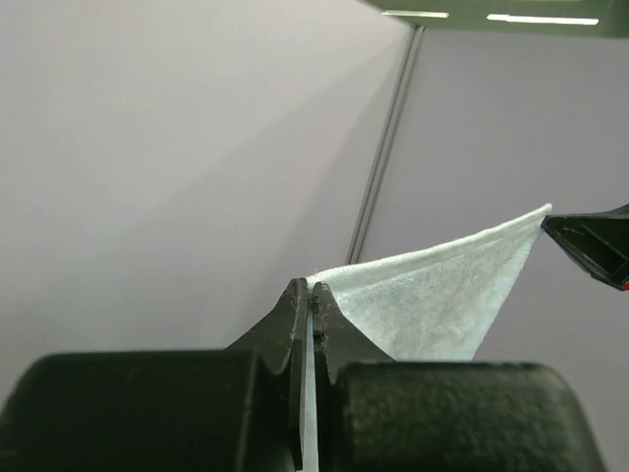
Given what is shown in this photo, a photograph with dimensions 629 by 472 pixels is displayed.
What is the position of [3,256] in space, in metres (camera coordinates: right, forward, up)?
(-0.456, 0.553, -0.024)

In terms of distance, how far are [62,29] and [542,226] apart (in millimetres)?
625

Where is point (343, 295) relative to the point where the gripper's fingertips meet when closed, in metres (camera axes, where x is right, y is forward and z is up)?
(0.014, 0.019, -0.005)

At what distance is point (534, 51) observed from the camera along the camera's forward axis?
0.792 metres

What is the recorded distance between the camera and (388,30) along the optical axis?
89.0 centimetres

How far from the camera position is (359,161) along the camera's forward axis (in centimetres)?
100.8

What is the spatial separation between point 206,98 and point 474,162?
0.611m

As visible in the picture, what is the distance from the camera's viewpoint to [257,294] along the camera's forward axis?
37.81 inches

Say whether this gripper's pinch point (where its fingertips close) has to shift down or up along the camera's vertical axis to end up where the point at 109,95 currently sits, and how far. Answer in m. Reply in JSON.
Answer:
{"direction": "up", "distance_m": 0.232}

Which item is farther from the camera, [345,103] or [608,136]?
[345,103]

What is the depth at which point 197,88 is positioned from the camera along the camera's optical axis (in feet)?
2.119

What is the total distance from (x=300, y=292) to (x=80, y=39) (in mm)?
577

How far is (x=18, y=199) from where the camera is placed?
21.13 inches

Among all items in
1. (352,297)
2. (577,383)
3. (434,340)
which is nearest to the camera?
(352,297)

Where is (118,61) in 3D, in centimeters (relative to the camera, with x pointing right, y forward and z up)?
(-28.8, 55.2, 25.9)

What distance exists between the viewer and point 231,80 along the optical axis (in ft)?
2.233

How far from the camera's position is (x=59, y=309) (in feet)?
2.102

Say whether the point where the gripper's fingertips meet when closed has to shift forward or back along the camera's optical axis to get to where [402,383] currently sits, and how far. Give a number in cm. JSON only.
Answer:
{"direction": "back", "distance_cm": 11.7}

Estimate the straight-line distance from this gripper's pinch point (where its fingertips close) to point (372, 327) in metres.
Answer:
0.055

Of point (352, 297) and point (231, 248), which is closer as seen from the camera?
point (352, 297)

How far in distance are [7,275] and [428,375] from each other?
2.346 ft

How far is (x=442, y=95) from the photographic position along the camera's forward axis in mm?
937

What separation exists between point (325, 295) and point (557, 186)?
2.741 feet

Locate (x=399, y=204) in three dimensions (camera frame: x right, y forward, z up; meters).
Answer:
(0.227, 1.044, 0.097)

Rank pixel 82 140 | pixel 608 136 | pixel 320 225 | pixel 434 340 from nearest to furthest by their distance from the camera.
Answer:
1. pixel 434 340
2. pixel 82 140
3. pixel 608 136
4. pixel 320 225

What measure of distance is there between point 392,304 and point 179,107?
0.574 m
